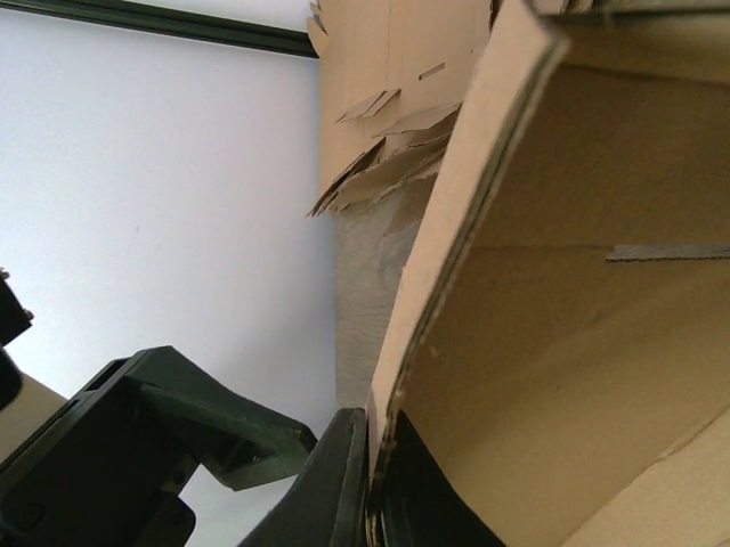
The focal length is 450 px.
is pixel (x=34, y=375) behind pixel (x=388, y=250) depth-wise
True or false?

true

what is distance of pixel (x=37, y=258) to the camera
Report lengths in cm.

It's 63.3 cm away.

Please compute the straight-line distance between pixel (x=34, y=259) and pixel (x=388, y=250). Report lengths in cm.

Around 52.1 cm, point to point.

